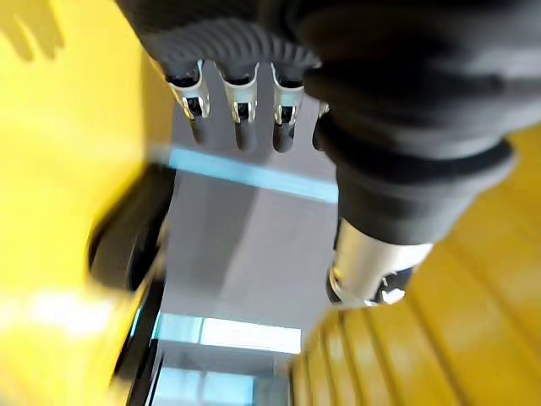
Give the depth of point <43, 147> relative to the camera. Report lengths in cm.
17.8 cm
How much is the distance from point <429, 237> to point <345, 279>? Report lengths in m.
0.041 m
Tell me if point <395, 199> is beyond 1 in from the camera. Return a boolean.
true
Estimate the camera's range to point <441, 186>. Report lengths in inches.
2.5 in
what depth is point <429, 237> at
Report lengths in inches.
3.2 in
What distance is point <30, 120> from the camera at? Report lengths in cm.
15.9 cm
